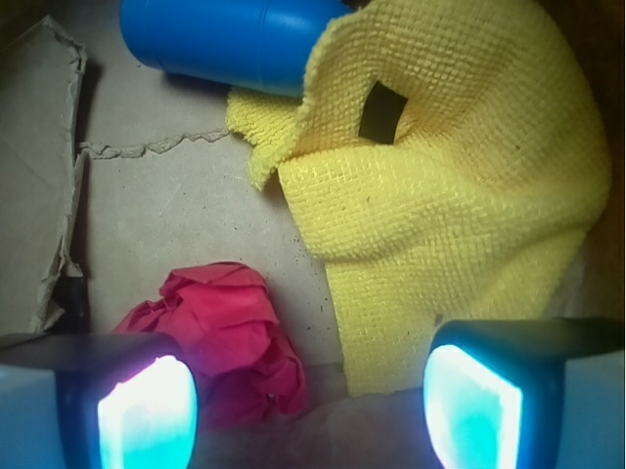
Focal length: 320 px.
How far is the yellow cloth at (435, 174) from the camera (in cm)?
8.7
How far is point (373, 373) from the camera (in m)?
0.107
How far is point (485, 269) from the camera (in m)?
0.090
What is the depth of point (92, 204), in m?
0.125
